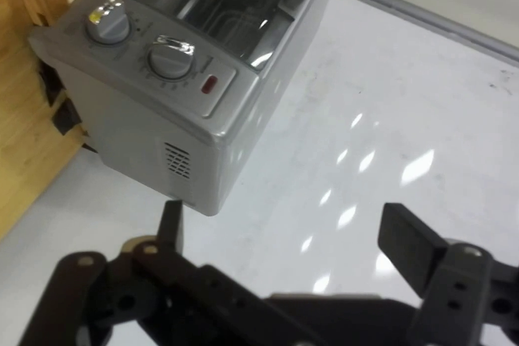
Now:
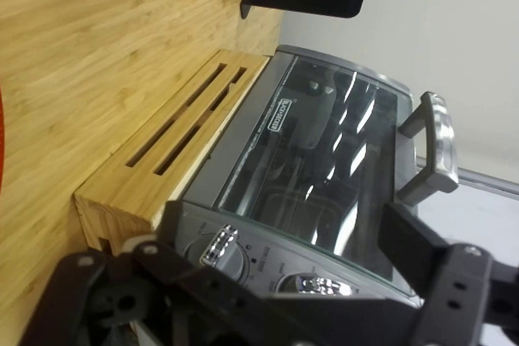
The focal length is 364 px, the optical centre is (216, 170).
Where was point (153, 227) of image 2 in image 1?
[69, 0]
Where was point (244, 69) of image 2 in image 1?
out of view
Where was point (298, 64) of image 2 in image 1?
out of view
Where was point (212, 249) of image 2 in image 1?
[99, 9]
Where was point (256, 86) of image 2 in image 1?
out of view
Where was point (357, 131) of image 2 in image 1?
out of view
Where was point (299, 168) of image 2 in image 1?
out of view
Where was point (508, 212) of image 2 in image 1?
[469, 62]
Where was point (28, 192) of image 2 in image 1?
out of view
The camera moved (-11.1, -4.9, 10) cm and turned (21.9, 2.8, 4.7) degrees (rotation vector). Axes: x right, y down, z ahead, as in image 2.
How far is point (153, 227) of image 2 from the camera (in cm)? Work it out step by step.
Same point in image 1: (69, 0)
Lens distortion: small
Without the rotation = (69, 0) rotated by (-21.9, -2.8, -4.7) degrees = (55, 160)
Disparity in x = 55 − 153 = -98 px
Pixels from centre = 55 − 216 = -161 px
Depth = (focal length × move right − pixels from centre × move ahead) / disparity = (364 × (-11.1) − (-161) × 10) / (-98) = (-4040.4 − (-1610)) / (-98) = -2430.4 / (-98) = 24.8 cm
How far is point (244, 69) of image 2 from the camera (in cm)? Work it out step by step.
Same point in image 1: out of view, so can't triangulate
Estimated depth ≈ 42.9 cm
